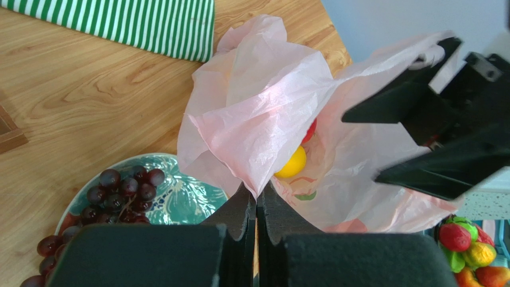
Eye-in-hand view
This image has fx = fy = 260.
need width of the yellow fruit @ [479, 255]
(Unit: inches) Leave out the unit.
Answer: 3.2
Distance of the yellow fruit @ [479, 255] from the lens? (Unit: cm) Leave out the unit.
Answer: 70.2
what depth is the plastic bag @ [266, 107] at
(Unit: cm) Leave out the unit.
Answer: 11.2
